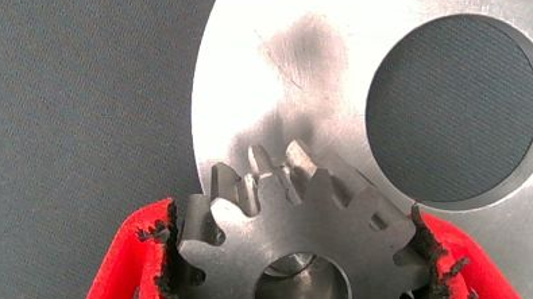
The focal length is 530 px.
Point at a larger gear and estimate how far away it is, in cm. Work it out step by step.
Location: (294, 243)
Edges: (204, 278), (427, 278)
Span in pixels = 427 - 204 = 223 px
True span ≈ 3.5 cm
Distance from the camera = focal length · true span / span in pixels = 530 · 3.5 / 223 = 8.3 cm
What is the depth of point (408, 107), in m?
0.145
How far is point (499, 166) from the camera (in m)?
0.148
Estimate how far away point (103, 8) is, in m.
0.138
